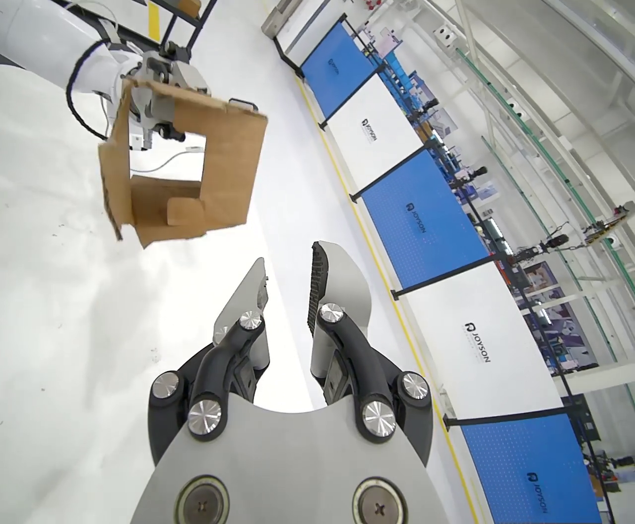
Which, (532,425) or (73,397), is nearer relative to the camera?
(73,397)

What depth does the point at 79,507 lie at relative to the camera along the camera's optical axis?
25.2 centimetres

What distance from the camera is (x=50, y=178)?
0.39 m

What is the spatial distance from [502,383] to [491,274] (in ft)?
3.30

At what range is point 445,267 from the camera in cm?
246.4

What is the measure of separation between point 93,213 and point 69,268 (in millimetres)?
110

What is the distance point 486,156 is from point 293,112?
3502 mm

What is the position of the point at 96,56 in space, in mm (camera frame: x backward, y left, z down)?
(-268, 248, -239)

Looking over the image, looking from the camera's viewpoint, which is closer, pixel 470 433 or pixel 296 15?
pixel 470 433

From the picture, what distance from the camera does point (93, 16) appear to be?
112.7 cm

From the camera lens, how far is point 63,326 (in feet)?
1.07

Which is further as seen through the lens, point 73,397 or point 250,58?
point 250,58

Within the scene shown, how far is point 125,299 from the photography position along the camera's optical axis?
395 mm

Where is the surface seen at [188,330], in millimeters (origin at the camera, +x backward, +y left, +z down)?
(-442, 213, 135)

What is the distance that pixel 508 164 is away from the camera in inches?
153.42

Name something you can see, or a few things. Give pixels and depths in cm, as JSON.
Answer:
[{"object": "carton", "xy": [229, 163], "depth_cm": 16.4}]

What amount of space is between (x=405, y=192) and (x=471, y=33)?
12.124ft

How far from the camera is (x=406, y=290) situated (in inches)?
106.33
